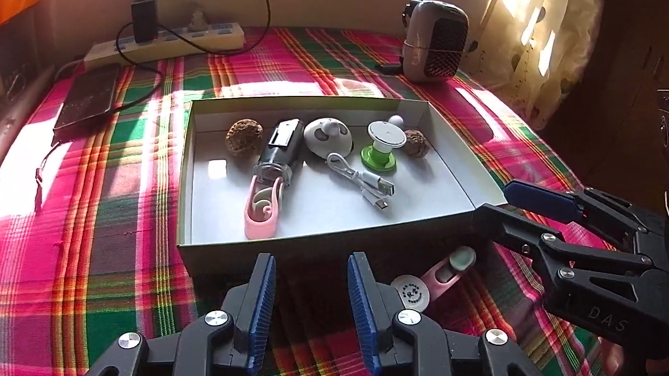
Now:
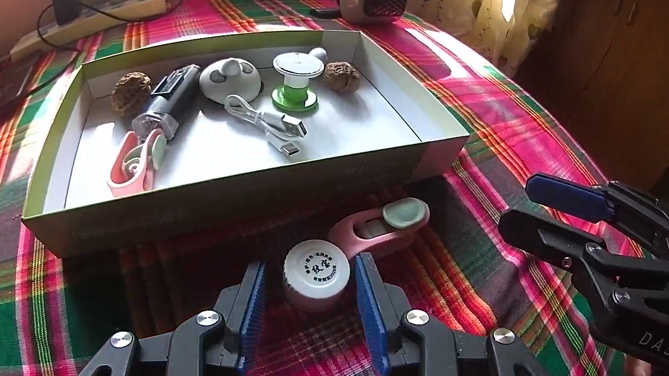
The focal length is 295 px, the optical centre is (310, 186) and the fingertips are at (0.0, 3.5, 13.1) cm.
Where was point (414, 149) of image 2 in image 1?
[473, 216]
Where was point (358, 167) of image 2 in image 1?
[437, 227]
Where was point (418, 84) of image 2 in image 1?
[469, 152]
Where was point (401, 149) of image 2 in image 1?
[462, 214]
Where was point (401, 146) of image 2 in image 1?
[463, 212]
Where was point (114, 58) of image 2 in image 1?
[224, 101]
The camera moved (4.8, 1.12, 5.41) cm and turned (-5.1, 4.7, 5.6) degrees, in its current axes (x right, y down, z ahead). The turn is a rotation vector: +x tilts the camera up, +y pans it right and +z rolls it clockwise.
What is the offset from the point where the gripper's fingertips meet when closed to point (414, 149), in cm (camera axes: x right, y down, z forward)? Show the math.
Same point in image 1: (473, 216)
Lens distortion: too large to triangulate
Depth by eye: about 14.6 cm
Right of the camera: about 5.4 cm
Down from the camera: about -1.9 cm
From the fingertips = (right, down, depth) - fingertips = (5.4, -1.9, 14.6) - (0.0, 3.5, 13.1) = (5.4, -5.4, 1.5) cm
Would the fingertips close on that exact spot? no
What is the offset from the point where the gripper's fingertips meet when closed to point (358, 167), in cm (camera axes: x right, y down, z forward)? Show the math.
Same point in image 1: (437, 227)
Lens distortion: too large to triangulate
Depth by eye: about 13.9 cm
Right of the camera = (x - centre x) * depth / focal length = (358 - 310) * 13.9 / 295 = 2.3 cm
Down from the camera = (y - centre y) * depth / focal length = (167 - 186) * 13.9 / 295 = -0.9 cm
From the fingertips = (right, down, depth) - fingertips = (2.3, -0.9, 13.9) - (0.0, 3.5, 13.1) = (2.3, -4.4, 0.8) cm
Would the fingertips close on that exact spot? no
